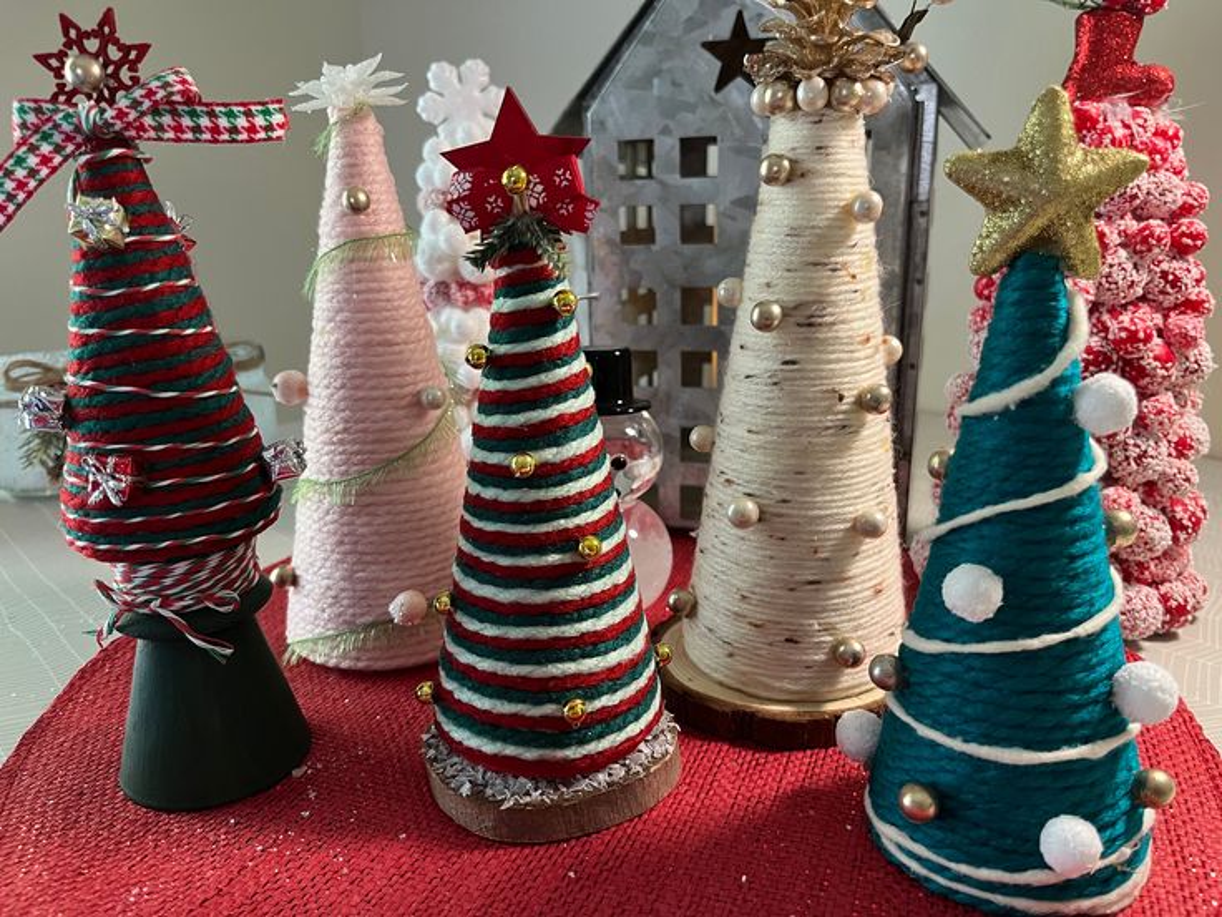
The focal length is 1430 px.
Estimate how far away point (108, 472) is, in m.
0.529
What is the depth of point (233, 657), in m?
0.575
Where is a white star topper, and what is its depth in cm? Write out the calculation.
Position in the image: (349, 88)
Endpoints: (289, 93), (405, 83)
Size in the image = √((405 - 289)² + (93 - 83)²) = 116 px
True size ≈ 5.1 cm
Depth = focal length × true size / size in the image = 1430 × 5.1 / 116 = 62.9 cm
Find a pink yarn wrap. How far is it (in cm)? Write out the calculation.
Position in the image: (372, 434)
Endpoints: (367, 110), (372, 668)
Size in the image = √((372 - 367)² + (668 - 110)²) = 558 px
True size ≈ 25.6 cm
Depth = focal length × true size / size in the image = 1430 × 25.6 / 558 = 65.6 cm
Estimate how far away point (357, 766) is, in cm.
59.6
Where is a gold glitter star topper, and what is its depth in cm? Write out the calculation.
Position in the image: (1043, 191)
Endpoints: (972, 258), (1091, 148)
Size in the image = √((1091 - 972)² + (258 - 148)²) = 162 px
True size ≈ 5.4 cm
Depth = focal length × true size / size in the image = 1430 × 5.4 / 162 = 47.7 cm
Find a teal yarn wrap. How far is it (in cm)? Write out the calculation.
Position in the image: (1028, 608)
Endpoints: (1003, 907), (1033, 254)
Size in the image = √((1033 - 1003)² + (907 - 254)²) = 654 px
True size ≈ 22.4 cm
Depth = focal length × true size / size in the image = 1430 × 22.4 / 654 = 49.0 cm
